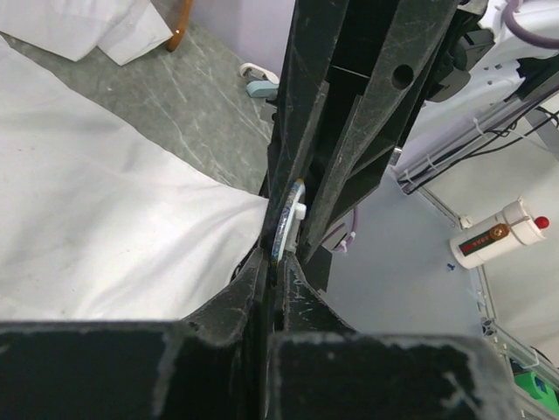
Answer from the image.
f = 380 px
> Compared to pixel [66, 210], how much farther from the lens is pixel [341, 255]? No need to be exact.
21 centimetres
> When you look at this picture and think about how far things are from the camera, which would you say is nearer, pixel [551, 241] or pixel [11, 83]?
Pixel [11, 83]
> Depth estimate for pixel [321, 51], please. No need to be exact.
15 centimetres
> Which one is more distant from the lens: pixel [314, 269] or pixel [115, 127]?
Pixel [314, 269]
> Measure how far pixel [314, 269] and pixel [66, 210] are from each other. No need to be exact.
28 centimetres
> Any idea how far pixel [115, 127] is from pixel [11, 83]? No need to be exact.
9 centimetres
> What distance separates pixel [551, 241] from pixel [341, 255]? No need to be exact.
98 centimetres
